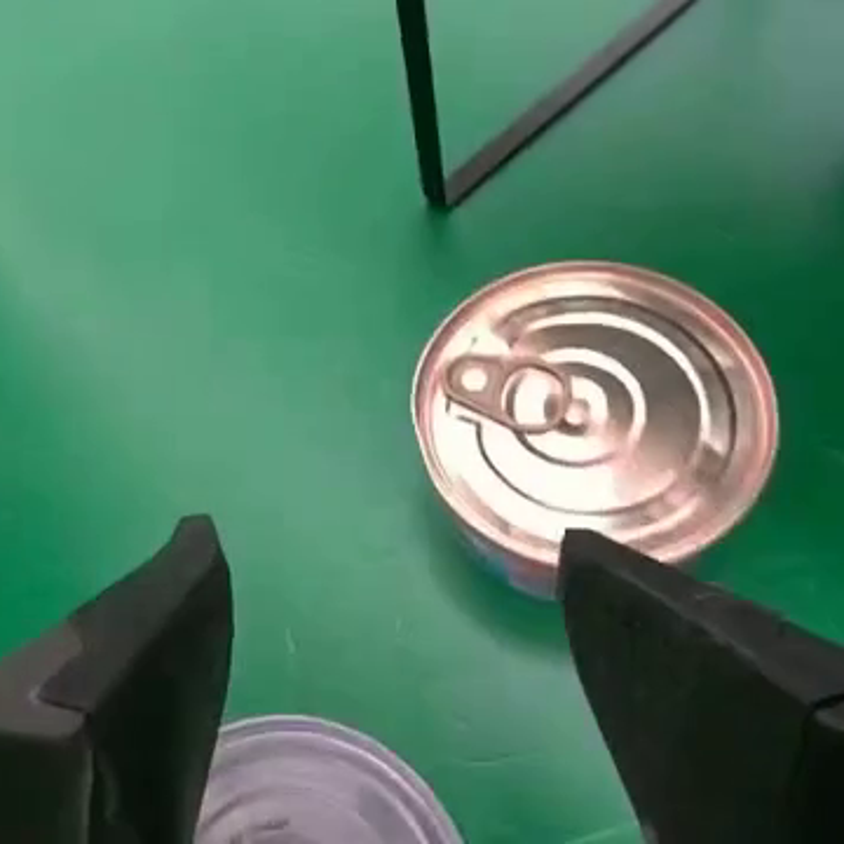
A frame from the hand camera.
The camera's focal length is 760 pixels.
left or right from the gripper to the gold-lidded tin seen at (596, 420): Right.
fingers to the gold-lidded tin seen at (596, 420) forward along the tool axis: 8 centimeters.
